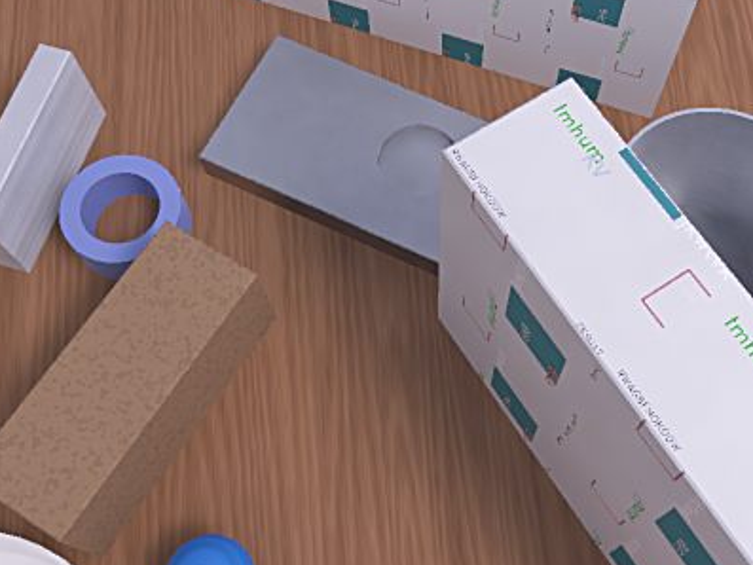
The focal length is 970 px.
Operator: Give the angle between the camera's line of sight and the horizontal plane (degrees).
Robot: ~67 deg
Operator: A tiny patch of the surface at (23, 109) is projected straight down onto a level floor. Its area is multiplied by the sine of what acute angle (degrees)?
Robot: ~90 deg
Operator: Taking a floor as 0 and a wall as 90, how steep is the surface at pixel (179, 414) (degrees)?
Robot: ~90 deg
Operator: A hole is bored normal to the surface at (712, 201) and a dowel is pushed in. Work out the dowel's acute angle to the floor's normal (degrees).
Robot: ~84 deg
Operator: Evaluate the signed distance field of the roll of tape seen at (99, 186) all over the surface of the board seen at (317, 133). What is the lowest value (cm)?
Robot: ~1.4 cm
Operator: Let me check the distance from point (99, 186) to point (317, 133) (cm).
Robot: ~9.2 cm
